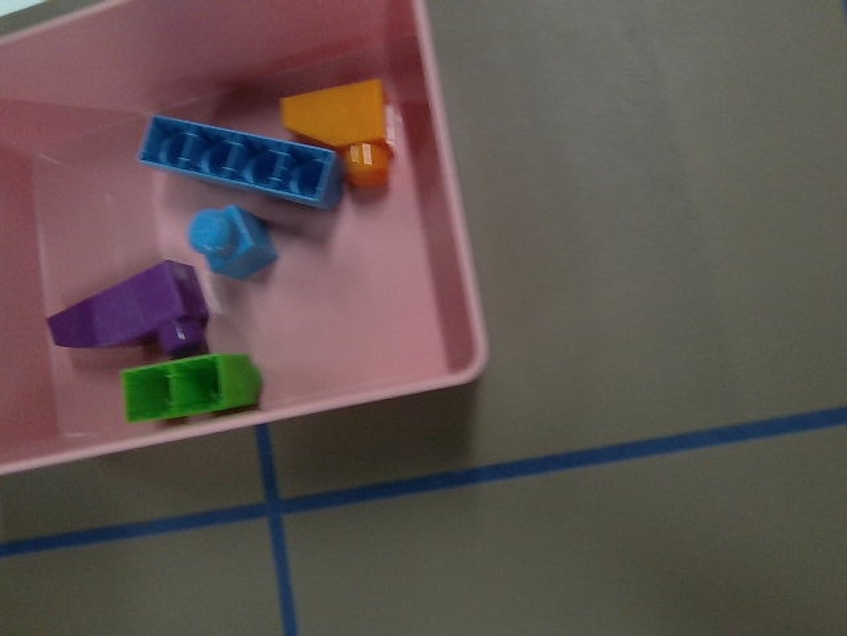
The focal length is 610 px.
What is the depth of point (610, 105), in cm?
37.2
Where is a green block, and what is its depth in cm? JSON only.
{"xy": [209, 383], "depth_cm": 37.3}
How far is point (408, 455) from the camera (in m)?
0.376
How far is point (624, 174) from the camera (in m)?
0.367
